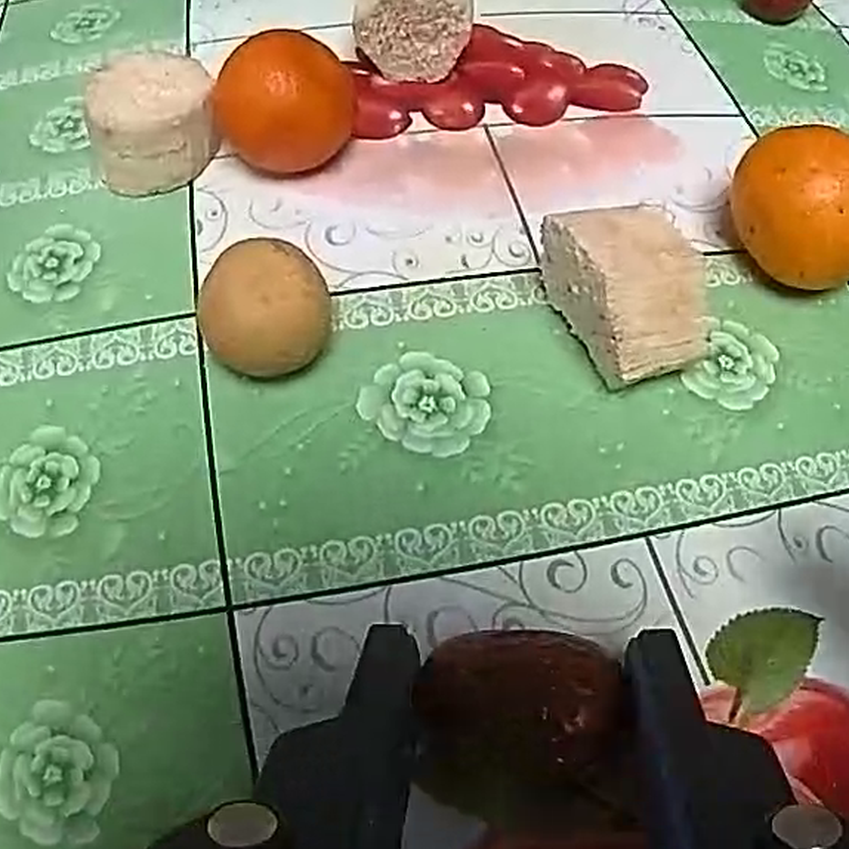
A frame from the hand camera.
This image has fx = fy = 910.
Any idea how wide the beige chunk at (621, 274) is? Answer in a sentence.
That'd be about 0.027 meters.

How far back from the lens is the beige chunk at (621, 274)? Tell me briefly.
About 0.150 meters.

